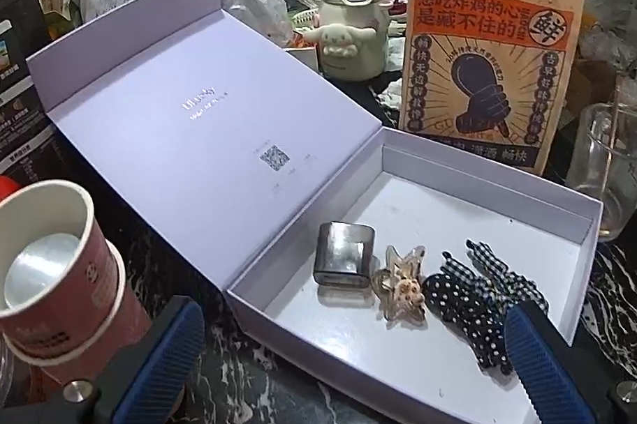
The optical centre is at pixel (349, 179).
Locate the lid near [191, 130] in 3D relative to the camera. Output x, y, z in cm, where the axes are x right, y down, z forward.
(-13.1, -4.5, 33.5)
